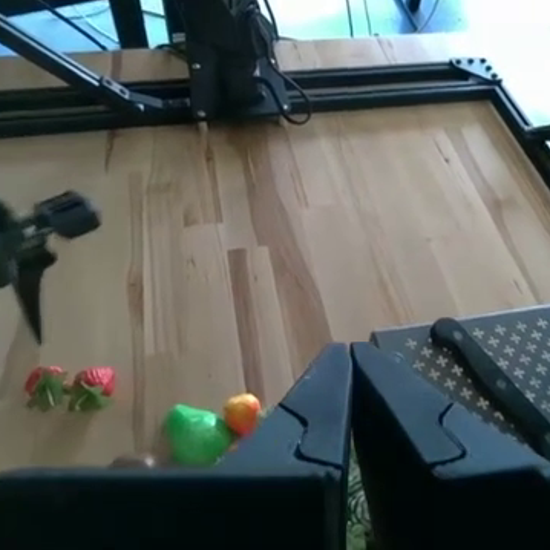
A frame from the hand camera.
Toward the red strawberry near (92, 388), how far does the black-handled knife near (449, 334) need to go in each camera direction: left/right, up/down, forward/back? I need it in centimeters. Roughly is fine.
left: 27; down: 5; forward: 9
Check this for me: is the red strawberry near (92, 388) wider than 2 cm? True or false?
True
